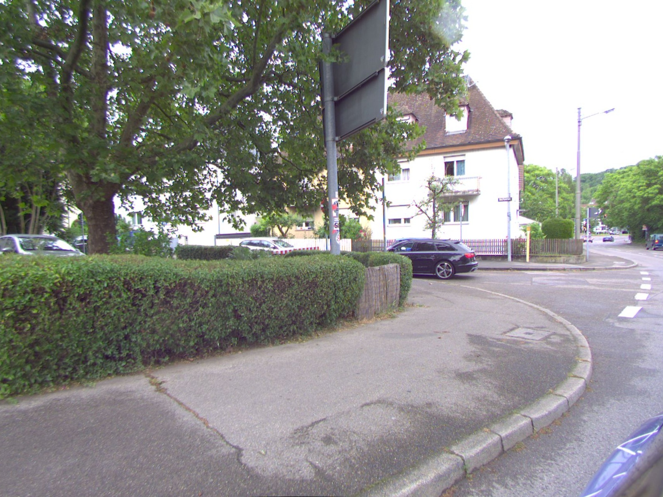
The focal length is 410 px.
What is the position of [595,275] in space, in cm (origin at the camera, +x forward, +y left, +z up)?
(1641, -996, -99)

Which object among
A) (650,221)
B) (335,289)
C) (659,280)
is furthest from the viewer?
(650,221)

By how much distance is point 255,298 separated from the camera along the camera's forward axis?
484 centimetres

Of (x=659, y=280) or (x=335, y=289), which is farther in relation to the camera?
(x=659, y=280)

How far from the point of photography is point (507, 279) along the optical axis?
583 inches

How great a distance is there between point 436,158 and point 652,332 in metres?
21.2

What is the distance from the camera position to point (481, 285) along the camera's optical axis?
523 inches

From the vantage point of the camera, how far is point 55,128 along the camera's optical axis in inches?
234

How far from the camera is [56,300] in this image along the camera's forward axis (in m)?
3.33

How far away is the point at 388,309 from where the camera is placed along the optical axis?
7472 mm

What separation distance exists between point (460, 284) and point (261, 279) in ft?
29.9

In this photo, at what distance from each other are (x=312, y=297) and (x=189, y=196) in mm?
7964

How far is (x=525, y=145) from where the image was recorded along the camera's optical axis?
91.5ft

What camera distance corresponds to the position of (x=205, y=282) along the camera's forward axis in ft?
13.8

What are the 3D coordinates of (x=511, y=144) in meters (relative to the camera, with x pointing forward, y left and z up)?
(25.29, -10.66, 5.94)

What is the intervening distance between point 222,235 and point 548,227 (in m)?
23.8

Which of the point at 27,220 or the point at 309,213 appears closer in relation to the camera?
the point at 309,213

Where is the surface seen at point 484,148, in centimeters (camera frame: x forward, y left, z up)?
(2590, -929, 588)

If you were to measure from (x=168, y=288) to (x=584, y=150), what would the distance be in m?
32.6

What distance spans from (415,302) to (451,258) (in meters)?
6.94

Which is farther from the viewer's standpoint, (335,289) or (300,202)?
(300,202)

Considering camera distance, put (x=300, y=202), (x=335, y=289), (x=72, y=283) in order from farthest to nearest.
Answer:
(x=300, y=202) > (x=335, y=289) > (x=72, y=283)

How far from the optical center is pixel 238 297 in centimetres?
456
